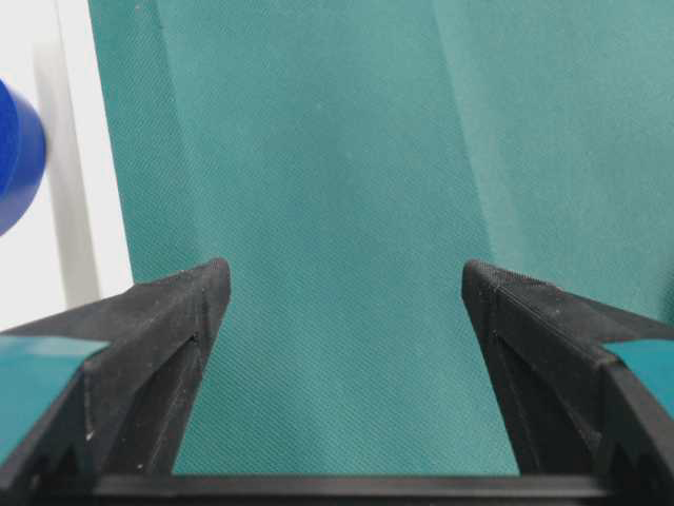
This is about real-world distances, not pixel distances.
Operator: What is the direct line distance between the spot at pixel <136, 283> and the spot at pixel <215, 194>? A rough figure will do. Say it as you would aloud.
Robot: two inches
Operator: From this vantage point, how far off is the spot at pixel <81, 97>? A rough figure will do. Say it as you would aloud.
Robot: nine inches
Operator: Give me the difference in range between the spot at pixel <408, 151> and the spot at pixel <592, 319>, the first being farther. A rough figure will do. Say it as you would aloud.
Robot: five inches
Operator: Which is closer to the camera if you compare the spot at pixel <41, 442> and the spot at pixel <605, 258>?
Robot: the spot at pixel <41, 442>
Operator: Please estimate how far the spot at pixel <408, 151> lies from the spot at pixel <81, 97>. A rough figure will do. Say it as you would aloud.
Robot: five inches
Operator: How long would a straight line from the spot at pixel <605, 258> to the spot at pixel <592, 319> be? A rough figure will do. Say it as you would aloud.
Robot: five inches
